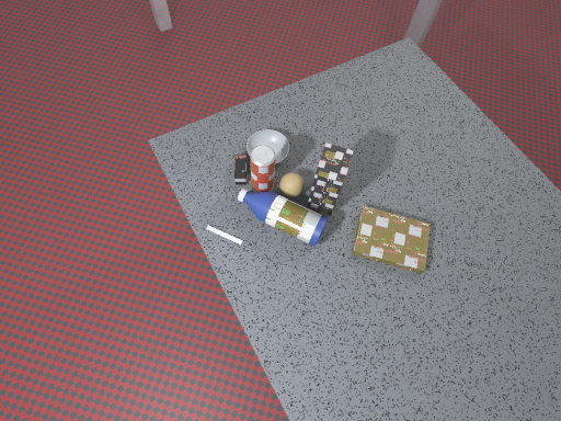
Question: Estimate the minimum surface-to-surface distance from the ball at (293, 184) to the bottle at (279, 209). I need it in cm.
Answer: 1.7 cm

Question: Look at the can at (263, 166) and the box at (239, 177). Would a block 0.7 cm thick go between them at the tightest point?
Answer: yes

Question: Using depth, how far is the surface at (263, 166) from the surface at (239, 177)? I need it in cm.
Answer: 12.0 cm

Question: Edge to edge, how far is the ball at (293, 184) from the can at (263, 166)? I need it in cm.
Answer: 1.5 cm

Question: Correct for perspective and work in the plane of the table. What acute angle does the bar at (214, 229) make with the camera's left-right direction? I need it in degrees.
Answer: 25 deg

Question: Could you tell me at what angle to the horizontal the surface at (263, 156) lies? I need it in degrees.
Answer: 0 deg

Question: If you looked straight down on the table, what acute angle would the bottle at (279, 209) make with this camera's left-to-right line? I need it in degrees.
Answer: 27 deg

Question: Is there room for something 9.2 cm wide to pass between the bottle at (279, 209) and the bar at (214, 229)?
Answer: no

